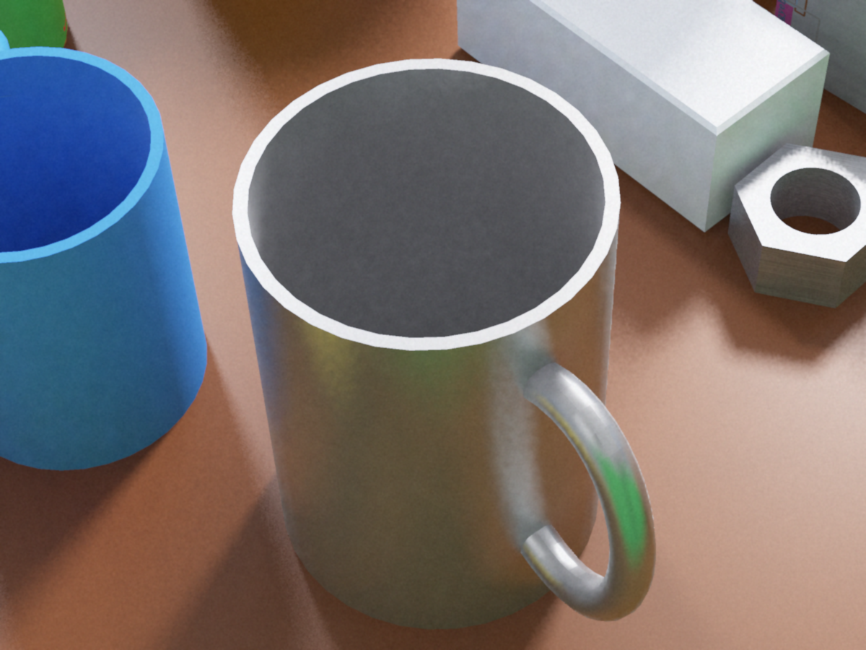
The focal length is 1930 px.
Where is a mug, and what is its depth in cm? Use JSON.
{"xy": [456, 423], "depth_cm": 40.2}
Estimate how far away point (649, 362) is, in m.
0.519
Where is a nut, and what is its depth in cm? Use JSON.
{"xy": [793, 252], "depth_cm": 51.5}
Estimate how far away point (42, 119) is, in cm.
49.4
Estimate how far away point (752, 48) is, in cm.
53.1
